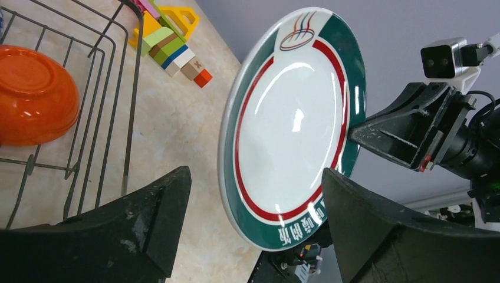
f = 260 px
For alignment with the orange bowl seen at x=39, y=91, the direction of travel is left.
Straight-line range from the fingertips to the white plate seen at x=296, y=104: 0.10 m.
